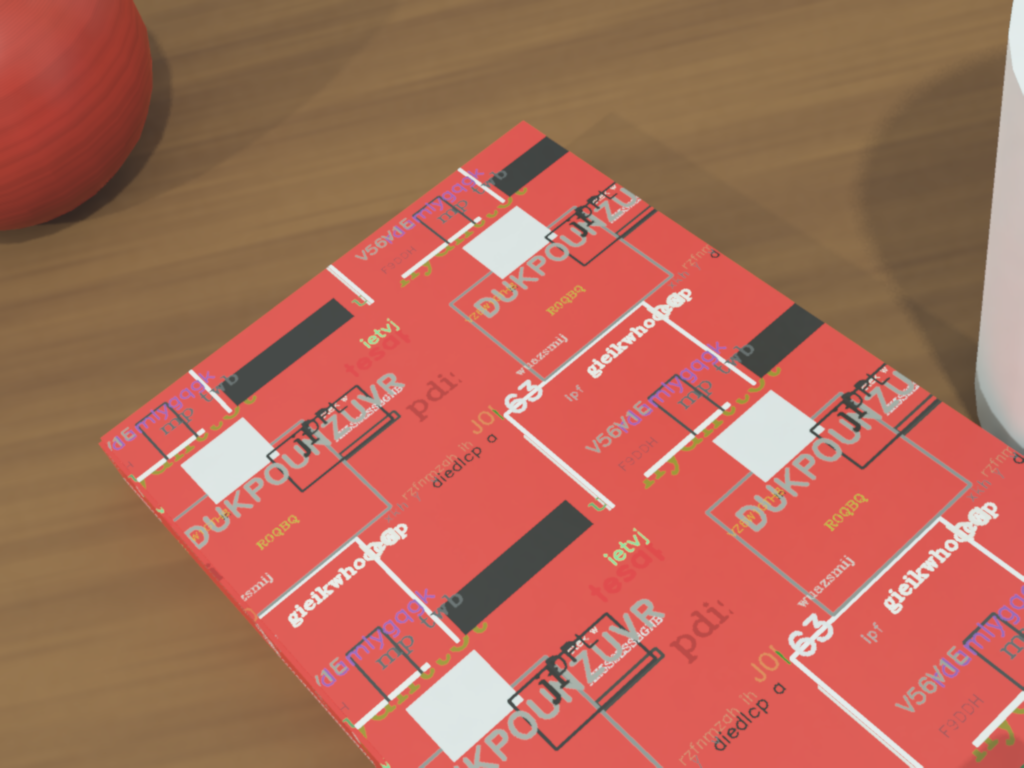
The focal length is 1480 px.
From the lens, the spot at pixel (585, 582) is about 10.7 inches away.
By my estimate, the spot at pixel (356, 527) is 11.4 inches from the camera.
The distance from the spot at pixel (356, 527) to the spot at pixel (668, 266) is 3.4 inches.
The range from the camera to the spot at pixel (249, 440) is 12.1 inches.
From the spot at pixel (646, 490) to the spot at pixel (768, 467) it is 0.9 inches.
The camera's distance to the spot at pixel (668, 266) comes out to 12.4 inches.
From the lens, the spot at pixel (646, 490) is about 11.1 inches away.
